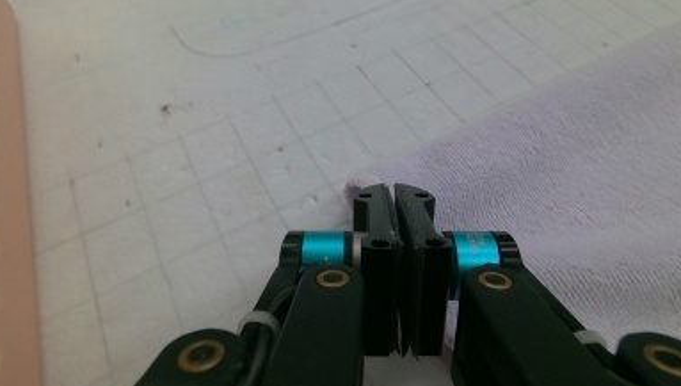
(1) Note to self: check how much farther point (667,25) is from the camera than point (132,187). Report lengths in cm. Use a full sentence.
Solution: The distance from the camera to point (667,25) minus the distance to point (132,187) comes out to 4.3 centimeters.
(2) From the camera, how far is point (296,274) in cm? Use a full sentence.
Solution: Relative to the camera, point (296,274) sits at a depth of 8.2 centimeters.
(3) What distance is the towel at (582,184) from the camera at in cm? Use a full sentence.
Solution: The z-distance from the camera to the towel at (582,184) is 13.3 centimeters.
(4) From where this photo was taken, how far away is point (31,337) in cm? Use a full sentence.
Solution: From the viewpoint of this photo, point (31,337) is 10.8 centimeters away.
(5) Could you estimate how far point (79,210) is from the camera in cm? Use a full sentence.
Solution: Seen from the camera, point (79,210) lies at a depth of 13.2 centimeters.
